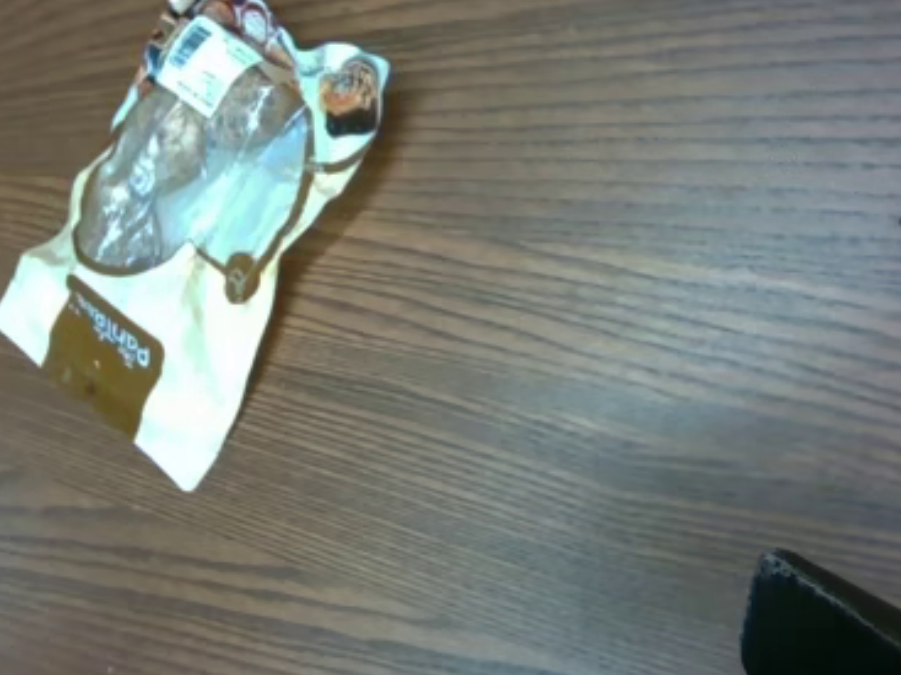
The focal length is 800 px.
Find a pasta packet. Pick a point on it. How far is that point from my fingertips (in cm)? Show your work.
Where the fingertips would meet: at (354, 593), depth ≈ 9.5 cm
Pasta packet: at (246, 121), depth ≈ 36.1 cm
Ahead = object depth - fingertip depth = 36.1 - 9.5 = 26.6 cm
Right of the fingertips ≈ -4.9 cm
Down from the fingertips ≈ -11.6 cm
Total distance = √(ahead² + right² + down²) = √(26.6² + (-4.9)² + (-11.6)²) = 29.4 cm
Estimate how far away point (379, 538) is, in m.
0.35
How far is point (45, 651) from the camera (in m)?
0.43
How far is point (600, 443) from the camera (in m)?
0.32
